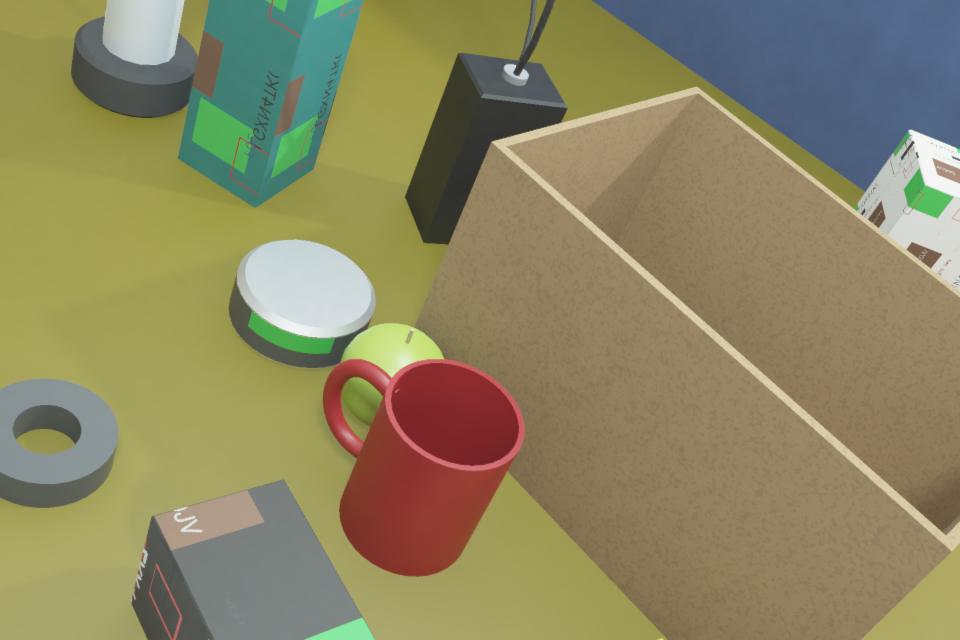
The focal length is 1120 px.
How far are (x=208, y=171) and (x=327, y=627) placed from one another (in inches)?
15.50

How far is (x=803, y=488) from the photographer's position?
20.73 inches

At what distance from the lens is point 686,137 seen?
2.439 ft

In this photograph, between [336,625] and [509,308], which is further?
[509,308]

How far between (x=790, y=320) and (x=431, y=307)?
0.238 meters

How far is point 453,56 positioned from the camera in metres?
1.013

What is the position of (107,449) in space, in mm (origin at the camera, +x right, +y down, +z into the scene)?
(-186, 65, 560)

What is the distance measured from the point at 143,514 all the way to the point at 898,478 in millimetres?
457

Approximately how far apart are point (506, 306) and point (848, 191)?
58.2cm

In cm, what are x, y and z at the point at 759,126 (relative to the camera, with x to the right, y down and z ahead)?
(27.9, -19.3, 112.1)

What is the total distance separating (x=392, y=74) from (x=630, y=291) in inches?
18.16

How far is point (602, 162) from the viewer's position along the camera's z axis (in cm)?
69.8

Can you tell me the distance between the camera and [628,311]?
0.568 m

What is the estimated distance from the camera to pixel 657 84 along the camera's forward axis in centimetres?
111.2

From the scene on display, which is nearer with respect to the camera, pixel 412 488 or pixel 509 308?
pixel 412 488

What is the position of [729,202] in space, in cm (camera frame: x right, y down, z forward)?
(16.3, -7.7, 73.5)

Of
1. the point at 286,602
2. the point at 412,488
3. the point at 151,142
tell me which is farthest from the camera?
the point at 151,142

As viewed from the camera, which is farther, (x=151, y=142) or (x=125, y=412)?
(x=151, y=142)

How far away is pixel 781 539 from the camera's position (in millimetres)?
544

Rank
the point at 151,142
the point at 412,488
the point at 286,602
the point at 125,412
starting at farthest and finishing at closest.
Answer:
1. the point at 151,142
2. the point at 125,412
3. the point at 412,488
4. the point at 286,602

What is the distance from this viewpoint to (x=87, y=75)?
773mm

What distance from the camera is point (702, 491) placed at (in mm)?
569

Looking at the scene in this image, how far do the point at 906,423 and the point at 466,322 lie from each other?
28.2 centimetres
